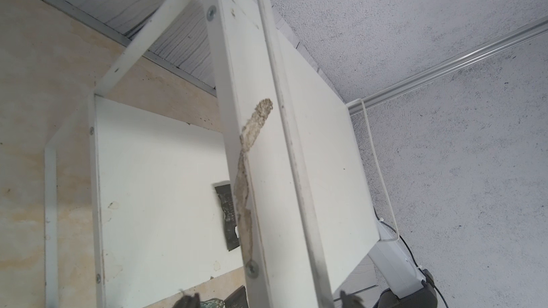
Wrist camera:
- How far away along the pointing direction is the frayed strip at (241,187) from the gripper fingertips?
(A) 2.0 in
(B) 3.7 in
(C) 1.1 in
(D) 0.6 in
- (C)
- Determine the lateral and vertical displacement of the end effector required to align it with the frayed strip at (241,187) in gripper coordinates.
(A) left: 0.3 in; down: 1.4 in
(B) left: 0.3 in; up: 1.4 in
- (B)
